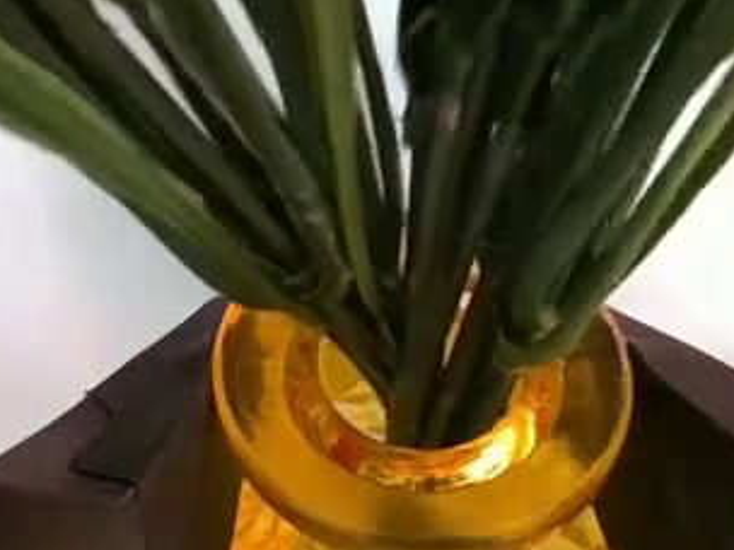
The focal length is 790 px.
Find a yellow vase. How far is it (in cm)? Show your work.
Position in the image: (416, 466)
Edge pixels: (237, 467), (612, 467)
Size in the image = 612 − 237 = 375 px
True size ≈ 3.9 cm
Depth = focal length × true size / size in the image = 790 × 3.9 / 375 = 8.2 cm
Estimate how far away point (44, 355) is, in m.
0.21
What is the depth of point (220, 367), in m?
0.08
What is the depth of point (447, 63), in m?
0.07
